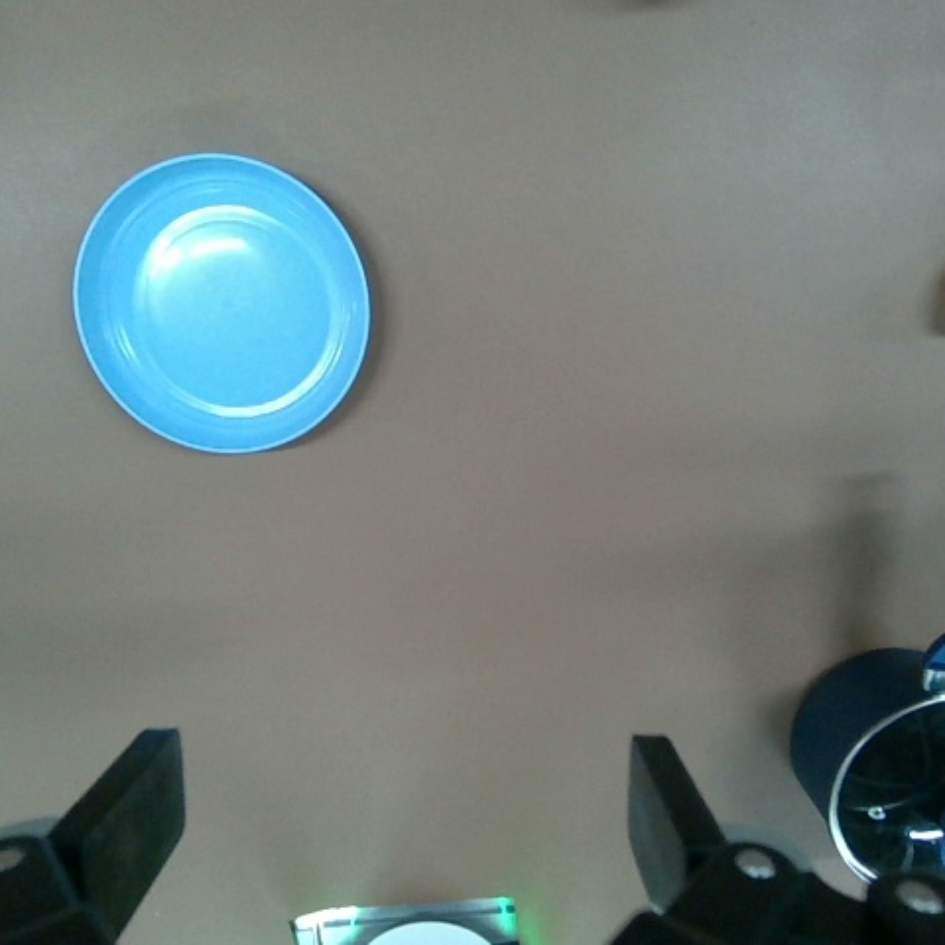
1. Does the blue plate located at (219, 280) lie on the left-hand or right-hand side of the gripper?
My answer: left.
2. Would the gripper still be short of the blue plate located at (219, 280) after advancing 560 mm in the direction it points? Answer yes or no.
no
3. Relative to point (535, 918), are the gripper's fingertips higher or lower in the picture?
The gripper's fingertips are higher in the picture.
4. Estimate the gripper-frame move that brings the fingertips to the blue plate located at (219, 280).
Shift 156 mm to the left, 152 mm up and 388 mm forward.
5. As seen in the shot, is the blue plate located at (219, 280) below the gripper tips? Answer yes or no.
No.
